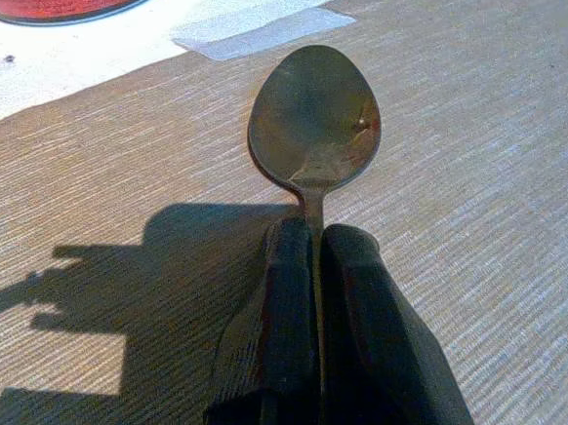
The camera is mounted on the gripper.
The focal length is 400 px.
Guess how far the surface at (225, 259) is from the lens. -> I'd say 10.5 centimetres.
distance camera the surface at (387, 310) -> Approximately 7.0 centimetres.
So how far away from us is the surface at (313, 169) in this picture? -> Around 12.6 centimetres.
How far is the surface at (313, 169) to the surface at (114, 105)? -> I get 7.9 centimetres.
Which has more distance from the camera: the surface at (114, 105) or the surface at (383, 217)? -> The surface at (114, 105) is deeper.
